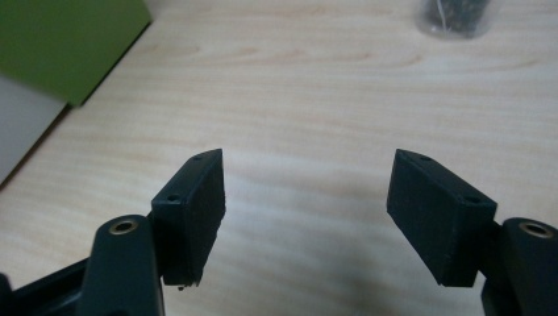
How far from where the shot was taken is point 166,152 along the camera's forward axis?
171 mm

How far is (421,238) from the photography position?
0.266ft

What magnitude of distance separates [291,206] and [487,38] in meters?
0.18

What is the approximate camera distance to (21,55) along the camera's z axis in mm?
169

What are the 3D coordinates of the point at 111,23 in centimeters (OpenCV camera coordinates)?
(-13.3, -10.7, 22.6)

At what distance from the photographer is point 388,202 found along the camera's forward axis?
0.357 ft

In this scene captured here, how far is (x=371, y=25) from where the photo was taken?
21.9cm

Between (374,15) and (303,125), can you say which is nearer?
(303,125)

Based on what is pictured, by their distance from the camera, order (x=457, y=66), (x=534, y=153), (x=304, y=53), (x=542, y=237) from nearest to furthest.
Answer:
(x=542, y=237)
(x=534, y=153)
(x=457, y=66)
(x=304, y=53)

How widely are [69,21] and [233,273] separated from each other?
0.20 metres

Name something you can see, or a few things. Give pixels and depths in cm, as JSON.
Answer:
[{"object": "green lid", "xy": [67, 40], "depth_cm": 19.3}]

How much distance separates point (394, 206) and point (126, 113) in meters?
0.18

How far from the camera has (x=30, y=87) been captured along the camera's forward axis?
0.587 ft

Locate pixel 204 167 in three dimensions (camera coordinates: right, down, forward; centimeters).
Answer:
(-2.2, 0.3, 8.7)

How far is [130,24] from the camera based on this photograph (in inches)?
9.70

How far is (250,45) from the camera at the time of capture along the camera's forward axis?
22.6 cm

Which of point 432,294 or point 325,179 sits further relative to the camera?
point 325,179
